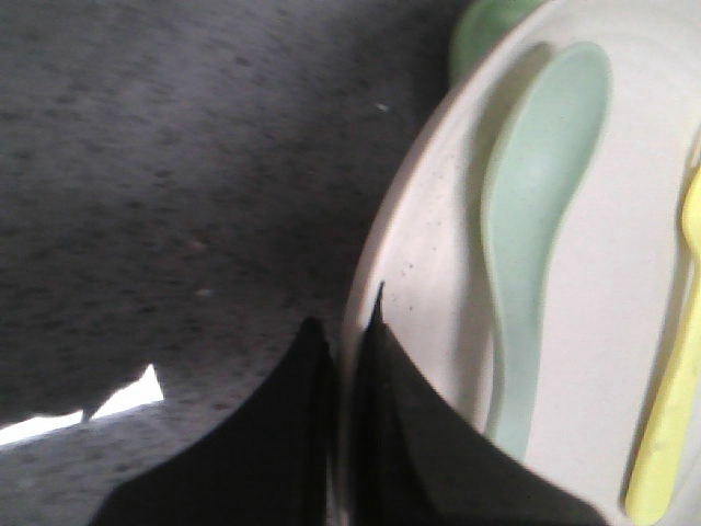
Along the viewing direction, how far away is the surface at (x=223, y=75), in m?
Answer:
0.184 m or so.
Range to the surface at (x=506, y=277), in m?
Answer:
That's 0.158 m.
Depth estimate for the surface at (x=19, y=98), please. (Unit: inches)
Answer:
6.0 in or so.
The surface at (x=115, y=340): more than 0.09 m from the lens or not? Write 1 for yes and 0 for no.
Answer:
1
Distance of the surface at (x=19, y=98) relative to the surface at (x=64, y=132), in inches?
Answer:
Around 0.6 in, point to point.
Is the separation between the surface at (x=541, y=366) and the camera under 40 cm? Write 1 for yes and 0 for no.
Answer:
1
